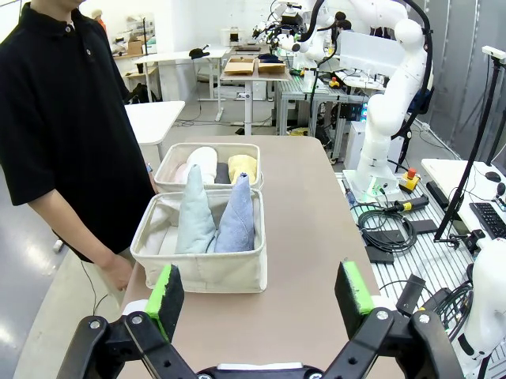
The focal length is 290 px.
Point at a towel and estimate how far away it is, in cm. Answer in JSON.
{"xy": [198, 228], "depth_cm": 61.8}
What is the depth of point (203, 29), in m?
3.898
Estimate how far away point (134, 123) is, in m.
1.403
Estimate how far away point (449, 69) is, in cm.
302.6
